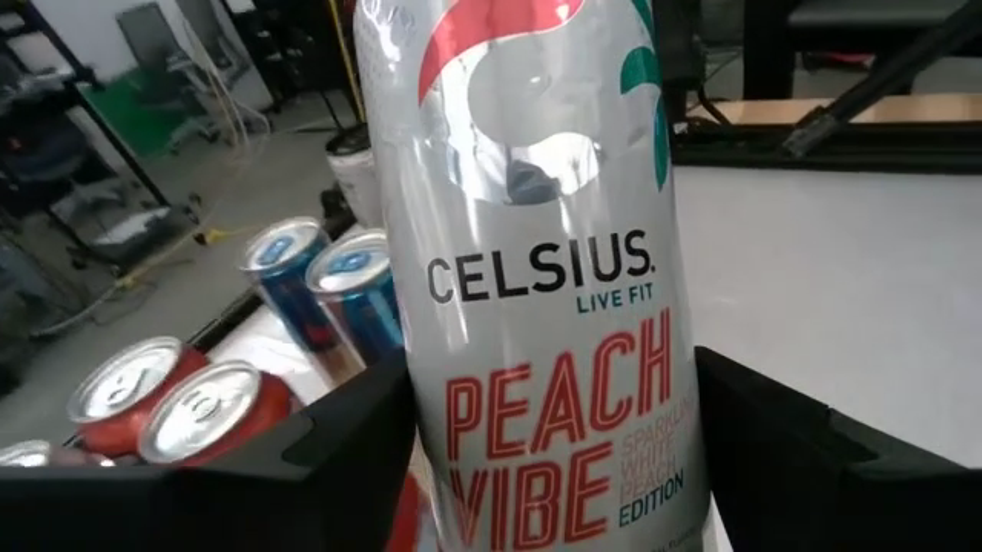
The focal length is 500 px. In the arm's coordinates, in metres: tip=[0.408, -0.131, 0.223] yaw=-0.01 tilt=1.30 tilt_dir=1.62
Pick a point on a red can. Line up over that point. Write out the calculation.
Red can: at (230, 400)
Spot straight below the gripper: (541, 367)
Offset right in the picture ≈ -0.145 m
Offset up in the picture ≈ 0.069 m (as if seen from straight overhead; perspective puts the point's pixel below the landing spot)
Picture right, in the arm's axes = (cos(yaw), sin(yaw)) = (cos(-0.01), sin(-0.01)) = (1.000, -0.010)
Picture up, in the arm's axes = (-sin(yaw), cos(yaw)) = (0.010, 1.000)
Move = offset right × picture right + offset up × picture up = -0.145 × (1.000, -0.010) + 0.069 × (0.010, 1.000) = (-0.144, 0.070) m
Target = tip + move = (0.408, -0.131) + (-0.144, 0.070) = (0.264, -0.061) m
Distance to move = √((-0.144)² + 0.070²) = 0.160 m
Lined up before moving (within 0.02 m)? 0.160 ≥ 0.02, so no
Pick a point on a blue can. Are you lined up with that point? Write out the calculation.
Blue can: at (349, 275)
Spot straight below the gripper: (541, 367)
Offset right in the picture ≈ -0.097 m
Offset up in the picture ≈ 0.129 m
Picture right, in the arm's axes = (cos(yaw), sin(yaw)) = (cos(-0.01), sin(-0.01)) = (1.000, -0.010)
Picture up, in the arm's axes = (-sin(yaw), cos(yaw)) = (0.010, 1.000)
Move = offset right × picture right + offset up × picture up = -0.097 × (1.000, -0.010) + 0.129 × (0.010, 1.000) = (-0.096, 0.130) m
Target = tip + move = (0.408, -0.131) + (-0.096, 0.130) = (0.312, -0.001) m
Distance to move = √((-0.096)² + 0.130²) = 0.162 m
Lined up (within 0.02 m)? 0.162 ≥ 0.02, so no
